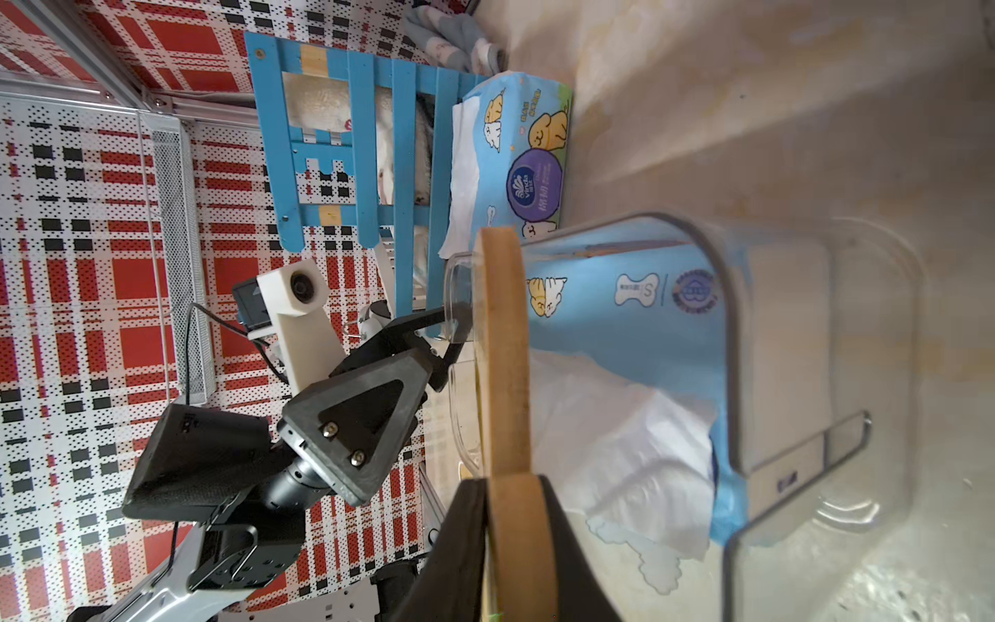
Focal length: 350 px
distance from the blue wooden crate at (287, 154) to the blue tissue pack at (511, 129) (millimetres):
208
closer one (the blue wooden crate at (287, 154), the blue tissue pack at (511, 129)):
blue tissue pack
